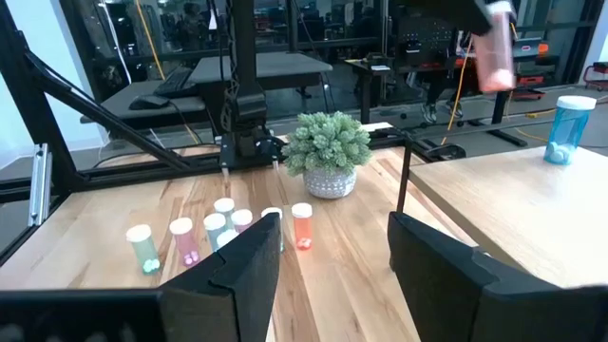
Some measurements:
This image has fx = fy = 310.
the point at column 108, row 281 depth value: 15.3 in.
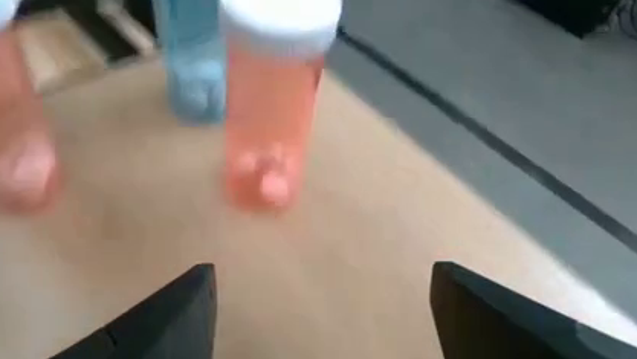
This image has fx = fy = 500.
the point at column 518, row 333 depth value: 3.0 in.
